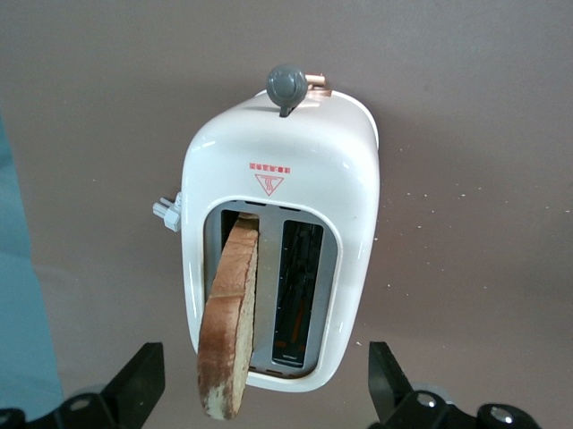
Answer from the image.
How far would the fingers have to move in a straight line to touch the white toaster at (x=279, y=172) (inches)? I estimate 3.8 in.
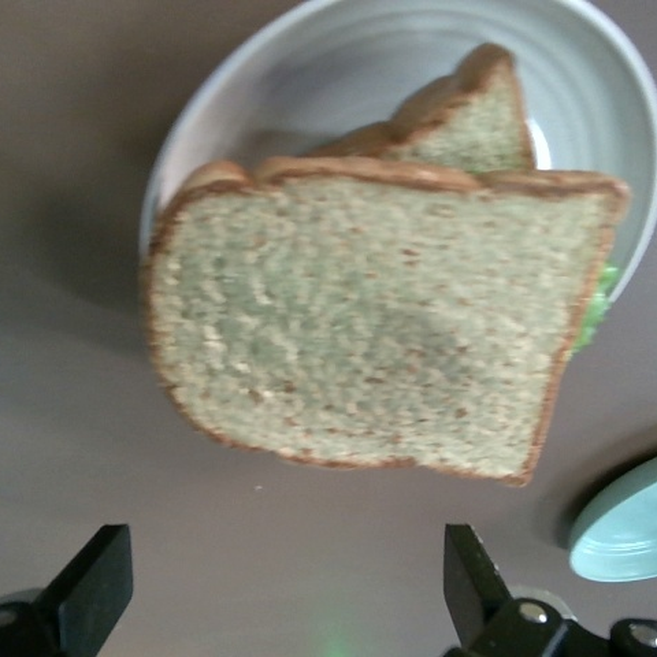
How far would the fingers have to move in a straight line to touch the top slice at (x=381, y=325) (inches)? I estimate 2.8 in.
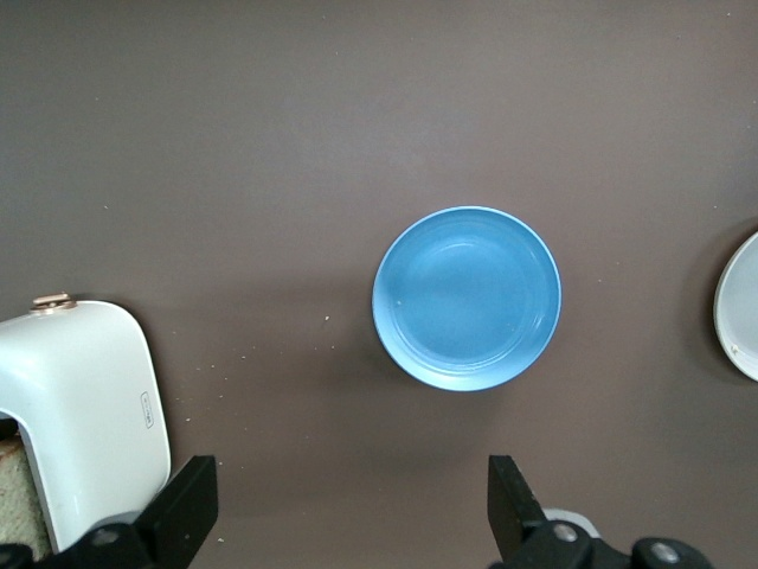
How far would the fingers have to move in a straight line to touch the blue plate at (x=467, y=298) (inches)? I estimate 13.9 in.
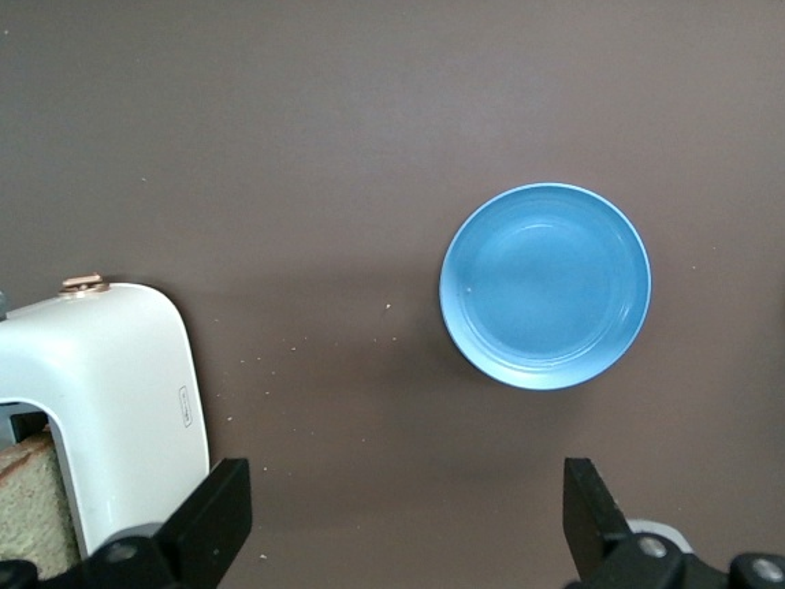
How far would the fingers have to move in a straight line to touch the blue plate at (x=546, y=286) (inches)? I estimate 14.6 in.
